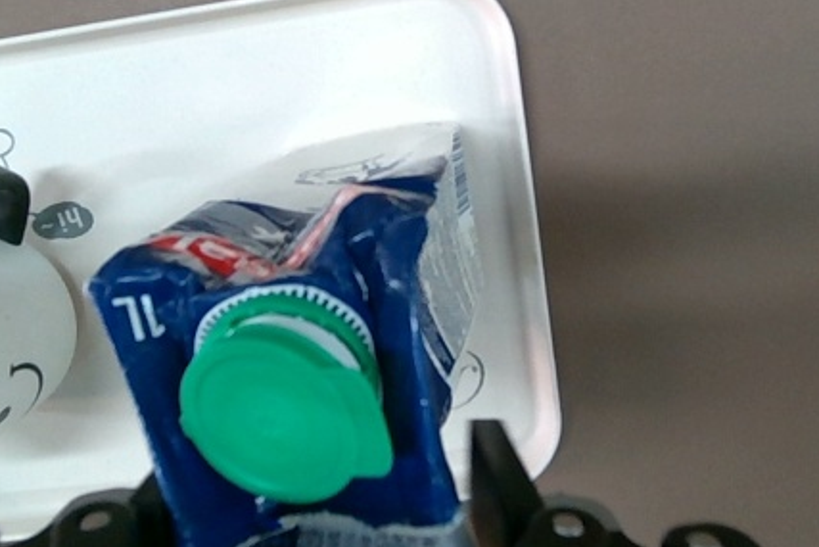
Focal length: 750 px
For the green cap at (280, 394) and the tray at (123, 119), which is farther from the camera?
the tray
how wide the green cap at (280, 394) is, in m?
0.027 m
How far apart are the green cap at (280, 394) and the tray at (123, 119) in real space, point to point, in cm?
24.5 cm
